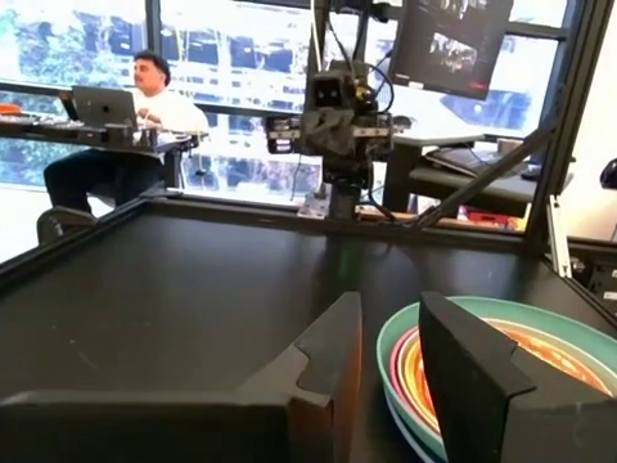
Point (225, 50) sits 289 cm from the camera.
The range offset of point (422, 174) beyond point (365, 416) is 72 cm.
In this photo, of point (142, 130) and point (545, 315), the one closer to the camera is point (545, 315).
